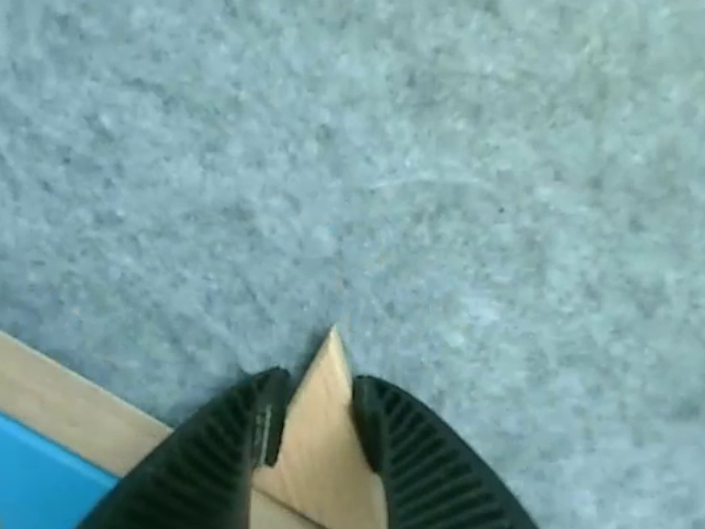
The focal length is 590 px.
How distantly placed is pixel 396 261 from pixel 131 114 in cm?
6.1

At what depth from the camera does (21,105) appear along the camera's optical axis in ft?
0.394

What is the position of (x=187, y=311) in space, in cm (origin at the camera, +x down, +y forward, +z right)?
(1.0, 12.7, -3.5)

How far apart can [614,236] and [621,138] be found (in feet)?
0.065

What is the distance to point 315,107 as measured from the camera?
12.1 centimetres

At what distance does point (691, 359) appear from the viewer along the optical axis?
128 mm

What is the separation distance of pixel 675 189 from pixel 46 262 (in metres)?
0.131

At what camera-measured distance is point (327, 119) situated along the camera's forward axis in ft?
0.397

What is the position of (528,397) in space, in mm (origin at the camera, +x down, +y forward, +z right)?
(29, 129, 38)

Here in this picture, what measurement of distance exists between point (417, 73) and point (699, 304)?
0.251ft

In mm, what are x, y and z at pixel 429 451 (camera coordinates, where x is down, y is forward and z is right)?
(31, 99, 13)

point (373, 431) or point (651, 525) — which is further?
point (651, 525)

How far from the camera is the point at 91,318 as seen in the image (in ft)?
0.415

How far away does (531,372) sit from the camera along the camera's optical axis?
5.05 inches

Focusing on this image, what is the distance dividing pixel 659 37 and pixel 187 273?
4.18 inches

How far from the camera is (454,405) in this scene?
5.11 inches

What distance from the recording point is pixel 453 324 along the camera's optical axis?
0.127 m

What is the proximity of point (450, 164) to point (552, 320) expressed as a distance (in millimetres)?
40

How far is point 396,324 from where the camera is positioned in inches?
5.01
